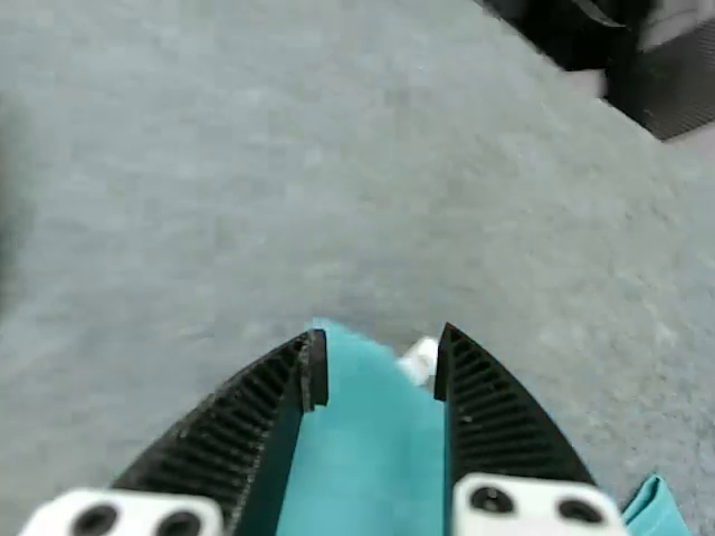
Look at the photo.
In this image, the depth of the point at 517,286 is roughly 8.2 inches.
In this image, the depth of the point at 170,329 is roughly 6.3 inches.
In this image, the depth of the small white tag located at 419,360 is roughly 7.4 inches.
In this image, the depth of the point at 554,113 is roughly 9.2 inches.
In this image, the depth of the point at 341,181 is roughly 7.5 inches.
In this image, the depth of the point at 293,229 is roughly 7.1 inches.
